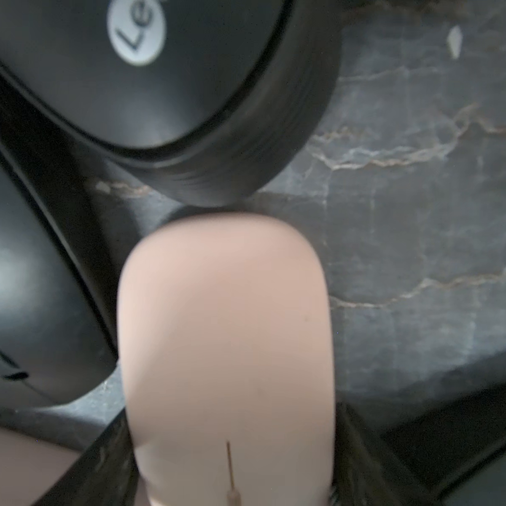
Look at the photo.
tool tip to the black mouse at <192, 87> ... 9.1 centimeters.
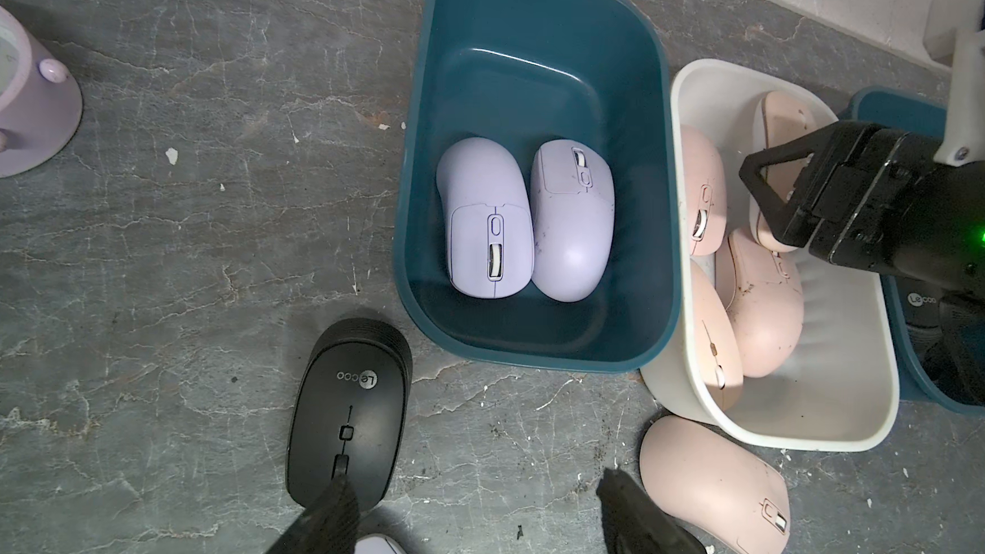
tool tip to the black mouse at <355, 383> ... 12.7 centimeters.
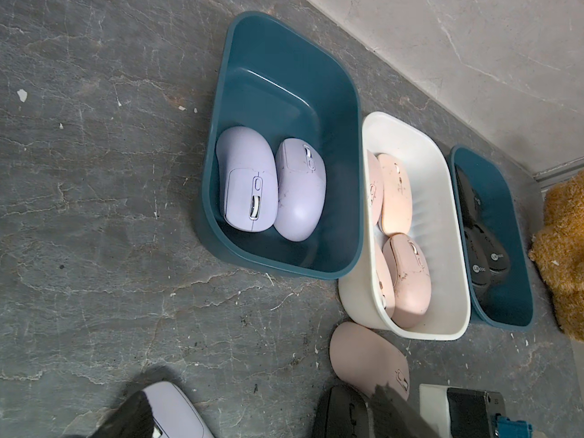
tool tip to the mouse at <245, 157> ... 23.2 centimeters.
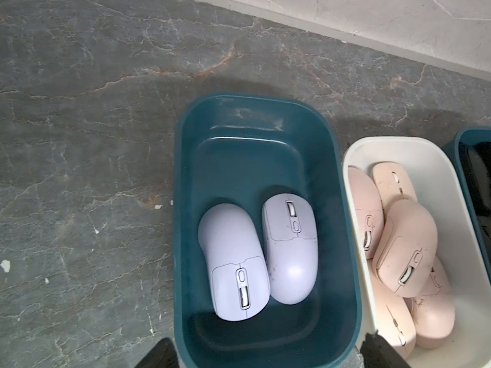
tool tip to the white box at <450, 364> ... 29.6 centimeters.
